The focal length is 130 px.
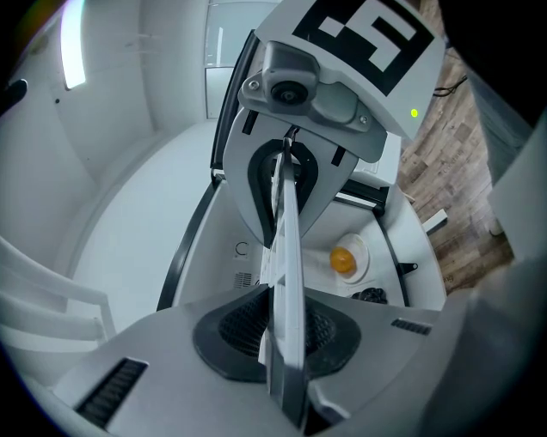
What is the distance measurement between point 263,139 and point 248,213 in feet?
0.212

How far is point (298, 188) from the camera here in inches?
4.31

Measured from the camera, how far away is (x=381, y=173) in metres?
0.235

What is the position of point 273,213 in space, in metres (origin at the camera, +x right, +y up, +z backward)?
(0.000, 0.005, -0.122)

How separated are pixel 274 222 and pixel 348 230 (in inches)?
13.59

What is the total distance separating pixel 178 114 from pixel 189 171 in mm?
1861

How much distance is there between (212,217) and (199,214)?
0.028m

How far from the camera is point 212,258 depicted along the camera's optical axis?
0.258m

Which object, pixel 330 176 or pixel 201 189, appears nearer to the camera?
pixel 330 176

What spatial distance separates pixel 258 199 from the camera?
4.41 inches

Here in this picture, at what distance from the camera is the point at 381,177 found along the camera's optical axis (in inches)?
9.27

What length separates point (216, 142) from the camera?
23.2 cm

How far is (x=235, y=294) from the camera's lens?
6.2 cm

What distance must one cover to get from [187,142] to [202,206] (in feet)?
6.502

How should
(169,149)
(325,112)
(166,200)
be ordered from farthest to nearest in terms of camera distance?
(169,149) → (166,200) → (325,112)

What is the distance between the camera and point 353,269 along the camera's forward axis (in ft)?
1.054

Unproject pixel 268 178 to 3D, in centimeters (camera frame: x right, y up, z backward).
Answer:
(-0.5, 3.9, -12.2)

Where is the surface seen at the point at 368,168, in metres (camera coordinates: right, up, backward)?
(0.204, 0.108, -0.234)

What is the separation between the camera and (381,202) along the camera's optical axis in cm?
29.9

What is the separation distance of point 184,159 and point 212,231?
60.47 inches

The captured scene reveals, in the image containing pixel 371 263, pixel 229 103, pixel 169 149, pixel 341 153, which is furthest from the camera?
pixel 169 149

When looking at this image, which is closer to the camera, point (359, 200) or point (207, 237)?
point (207, 237)

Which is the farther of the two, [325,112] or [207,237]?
[207,237]
